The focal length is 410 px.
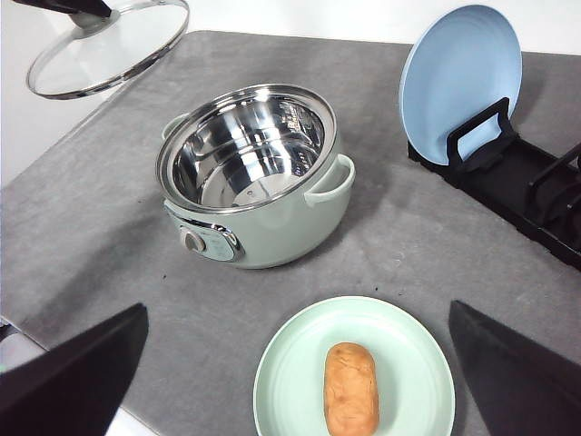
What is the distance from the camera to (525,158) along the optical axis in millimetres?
565

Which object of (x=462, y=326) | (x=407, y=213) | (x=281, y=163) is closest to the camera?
(x=462, y=326)

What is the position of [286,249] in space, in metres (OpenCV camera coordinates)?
(-0.015, 0.040, 0.504)

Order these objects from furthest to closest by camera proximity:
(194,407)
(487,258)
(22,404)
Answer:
(487,258)
(194,407)
(22,404)

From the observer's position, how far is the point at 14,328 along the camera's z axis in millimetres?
593

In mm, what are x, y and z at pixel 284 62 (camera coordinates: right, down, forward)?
(-30, -332, 884)

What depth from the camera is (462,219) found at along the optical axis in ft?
1.756

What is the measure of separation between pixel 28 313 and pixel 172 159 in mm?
317

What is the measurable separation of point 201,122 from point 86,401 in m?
0.527

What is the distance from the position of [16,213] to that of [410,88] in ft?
2.362

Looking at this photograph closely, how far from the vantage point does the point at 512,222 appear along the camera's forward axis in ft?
1.675

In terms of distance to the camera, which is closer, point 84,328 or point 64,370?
point 64,370

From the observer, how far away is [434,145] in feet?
1.840

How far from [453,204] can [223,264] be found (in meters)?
0.325

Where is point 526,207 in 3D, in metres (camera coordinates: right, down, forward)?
(0.273, -0.011, 0.495)

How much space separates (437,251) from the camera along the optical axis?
51.4 cm

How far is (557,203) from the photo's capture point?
0.492 metres

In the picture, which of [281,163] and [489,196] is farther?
[281,163]

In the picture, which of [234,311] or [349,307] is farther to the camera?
[234,311]

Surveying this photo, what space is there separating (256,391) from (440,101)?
429 millimetres

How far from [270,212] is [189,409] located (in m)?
0.238

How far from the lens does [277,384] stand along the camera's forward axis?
0.446 meters

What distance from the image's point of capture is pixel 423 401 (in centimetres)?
40.6
